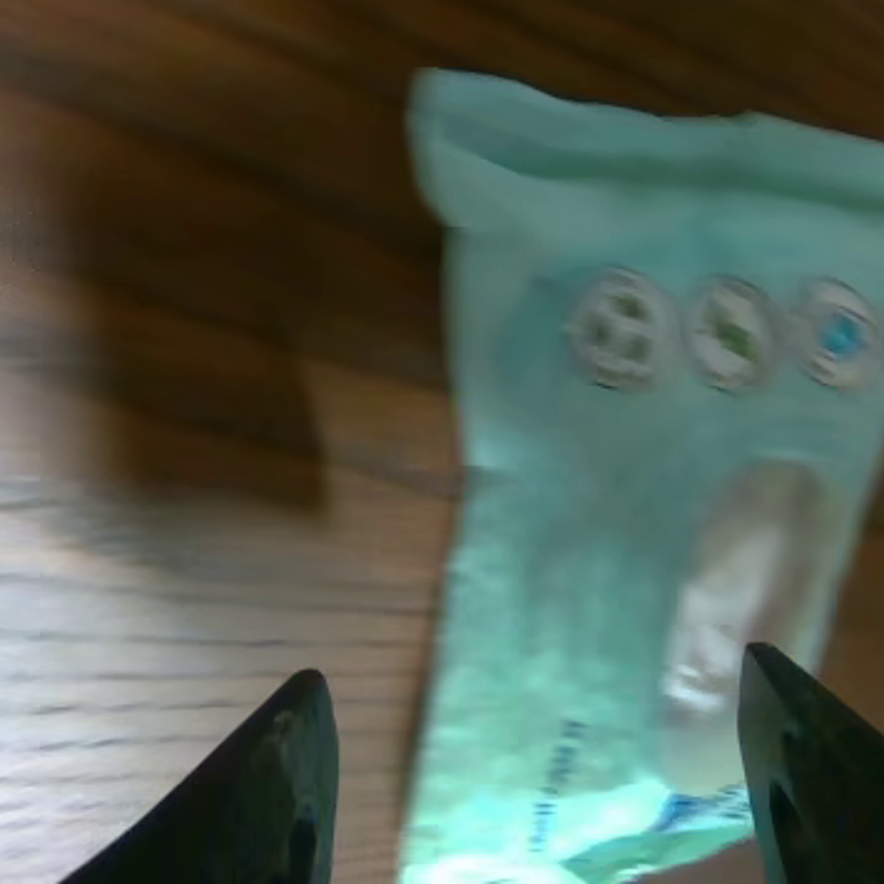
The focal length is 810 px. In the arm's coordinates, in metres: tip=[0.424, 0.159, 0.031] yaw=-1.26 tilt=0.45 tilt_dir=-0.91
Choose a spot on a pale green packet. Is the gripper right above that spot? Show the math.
Pale green packet: at (698, 260)
Where the gripper would land: (412, 594)
Gap right in the image ≈ 0.046 m
Gap up in the image ≈ 0.050 m
Image right, in the arm's axes = (cos(yaw), sin(yaw)) = (cos(-1.26), sin(-1.26)) = (0.306, -0.952)
Image up, in the arm's axes = (-sin(yaw), cos(yaw)) = (0.952, 0.306)
Move = gap right × image right + gap up × image up = 0.046 × (0.306, -0.952) + 0.050 × (0.952, 0.306) = (0.062, -0.028) m
Goal = tip + move = (0.424, 0.159) + (0.062, -0.028) = (0.486, 0.131) m
Length of the move = √(0.062² + (-0.028)²) = 0.068 m
Lined up (within 0.02 m)? 0.068 ≥ 0.02, so no
